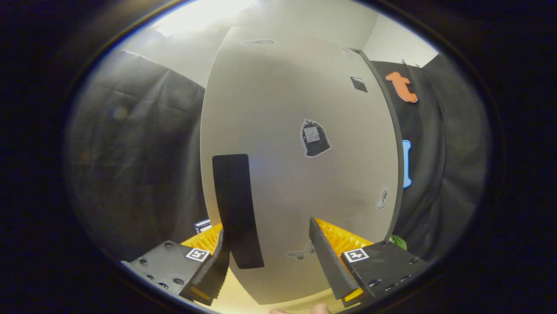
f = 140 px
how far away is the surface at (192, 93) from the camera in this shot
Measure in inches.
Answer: Roughly 27.3 inches.
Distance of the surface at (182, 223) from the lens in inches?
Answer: Roughly 23.3 inches.
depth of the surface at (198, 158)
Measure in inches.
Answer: Roughly 30.9 inches.
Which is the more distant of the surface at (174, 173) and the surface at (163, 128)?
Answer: The surface at (174, 173).
